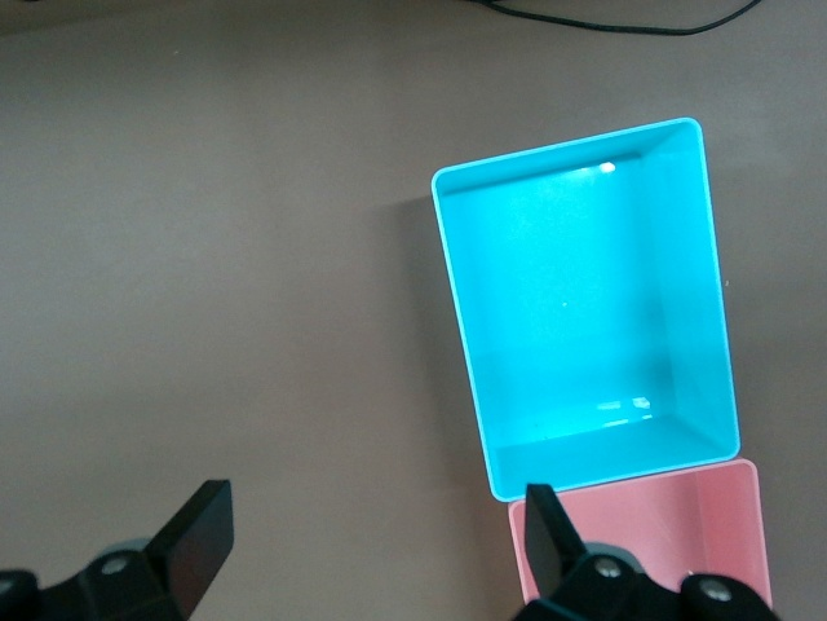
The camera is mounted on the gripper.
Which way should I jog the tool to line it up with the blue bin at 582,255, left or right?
Right.

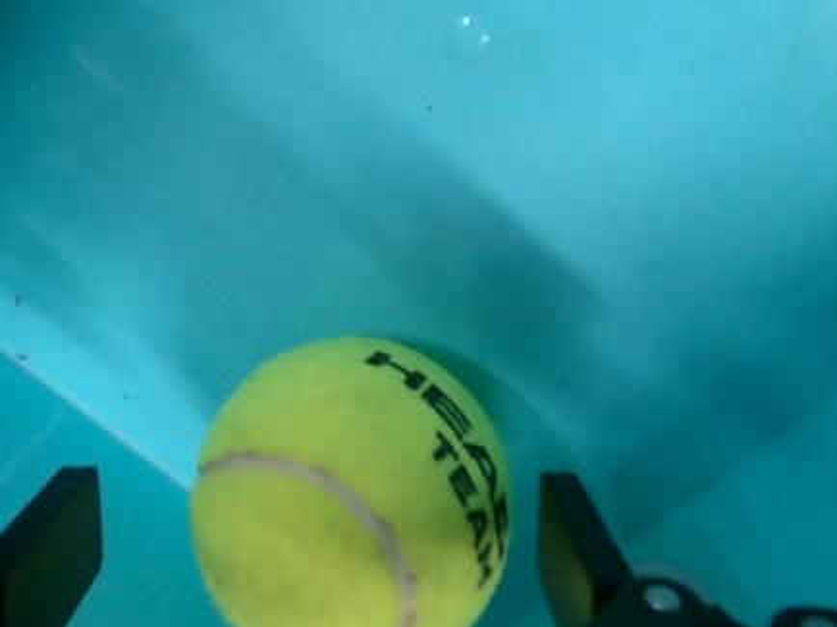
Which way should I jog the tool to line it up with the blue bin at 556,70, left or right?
Right.

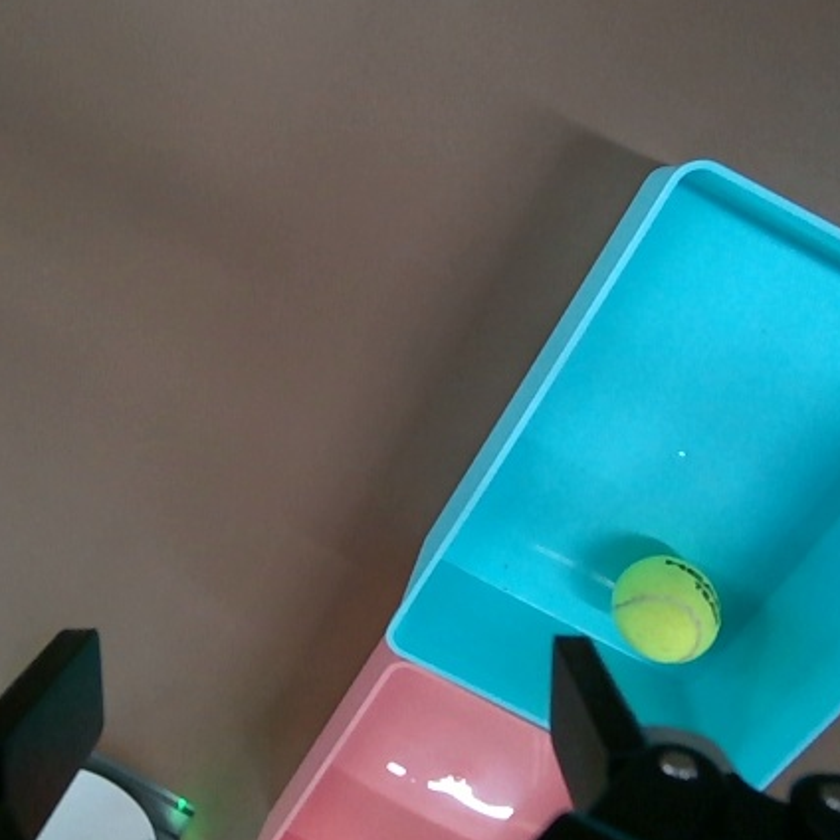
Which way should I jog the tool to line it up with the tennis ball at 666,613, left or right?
Right.

